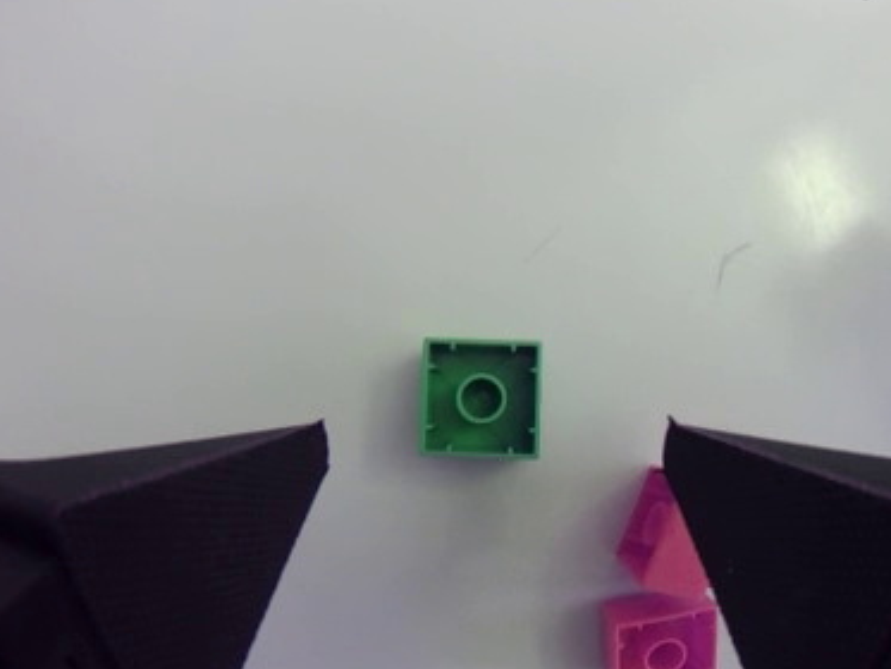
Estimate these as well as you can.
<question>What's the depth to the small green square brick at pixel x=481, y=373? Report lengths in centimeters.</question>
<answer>14.2</answer>
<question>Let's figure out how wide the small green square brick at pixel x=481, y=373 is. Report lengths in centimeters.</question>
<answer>3.2</answer>
